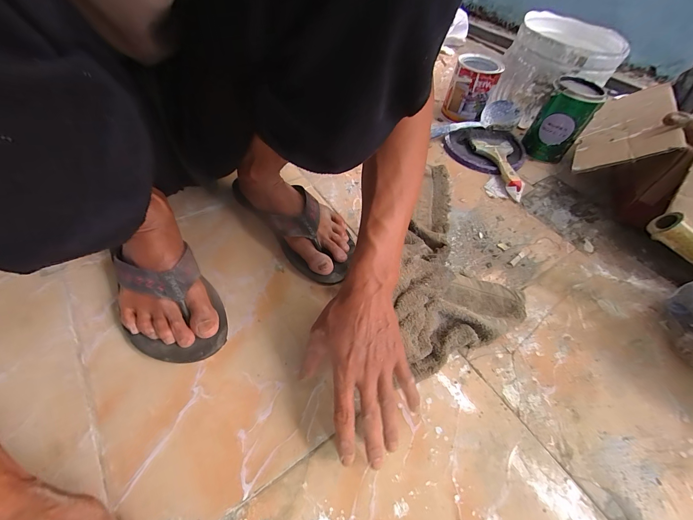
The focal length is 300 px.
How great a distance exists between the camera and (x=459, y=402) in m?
0.368

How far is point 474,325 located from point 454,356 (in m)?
0.049

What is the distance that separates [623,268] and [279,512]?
639 millimetres

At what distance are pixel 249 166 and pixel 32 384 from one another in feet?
1.176

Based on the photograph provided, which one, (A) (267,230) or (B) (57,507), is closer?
(B) (57,507)

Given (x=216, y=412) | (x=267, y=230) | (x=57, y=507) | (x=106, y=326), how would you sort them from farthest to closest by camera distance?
1. (x=267, y=230)
2. (x=106, y=326)
3. (x=216, y=412)
4. (x=57, y=507)

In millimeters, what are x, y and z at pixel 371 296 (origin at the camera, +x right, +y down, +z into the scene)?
(26, 39, 321)

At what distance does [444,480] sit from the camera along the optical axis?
0.323 metres

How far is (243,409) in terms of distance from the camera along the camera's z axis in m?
0.348

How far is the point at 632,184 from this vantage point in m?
0.581

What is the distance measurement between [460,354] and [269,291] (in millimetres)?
281

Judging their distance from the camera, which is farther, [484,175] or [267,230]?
[484,175]

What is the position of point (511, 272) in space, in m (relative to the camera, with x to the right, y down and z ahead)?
(0.270, 0.021, 0.495)

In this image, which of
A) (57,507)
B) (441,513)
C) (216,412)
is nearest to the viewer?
(57,507)

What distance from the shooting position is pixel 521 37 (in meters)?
0.691

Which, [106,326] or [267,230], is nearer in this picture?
[106,326]

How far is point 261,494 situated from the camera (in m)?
0.303

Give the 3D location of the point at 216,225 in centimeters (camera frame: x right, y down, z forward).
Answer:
(-21.7, -5.8, 50.4)

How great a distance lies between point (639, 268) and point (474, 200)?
303 millimetres

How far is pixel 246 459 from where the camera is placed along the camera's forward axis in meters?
0.320

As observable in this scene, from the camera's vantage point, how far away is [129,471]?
0.305 metres

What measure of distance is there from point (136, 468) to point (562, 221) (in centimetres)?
73.9

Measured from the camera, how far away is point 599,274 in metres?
0.508
